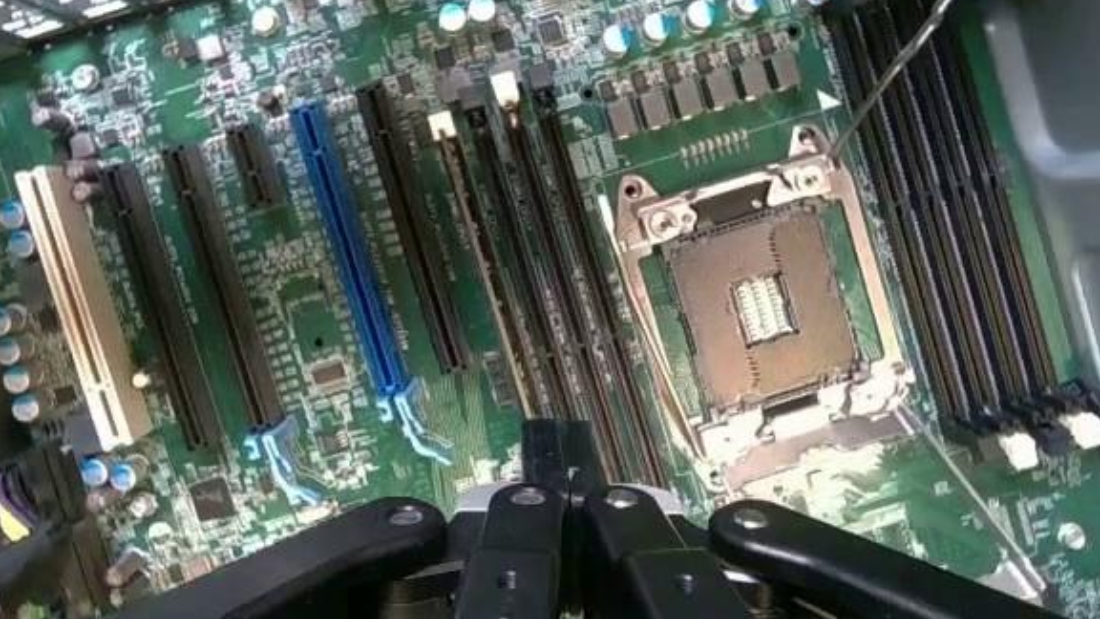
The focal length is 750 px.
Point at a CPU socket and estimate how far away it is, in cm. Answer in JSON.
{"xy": [764, 308], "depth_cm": 23.4}
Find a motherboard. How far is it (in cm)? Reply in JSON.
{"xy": [367, 203], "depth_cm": 23.4}
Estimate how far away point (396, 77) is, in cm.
23.2
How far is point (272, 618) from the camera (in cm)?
8.4
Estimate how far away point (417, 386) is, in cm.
23.5
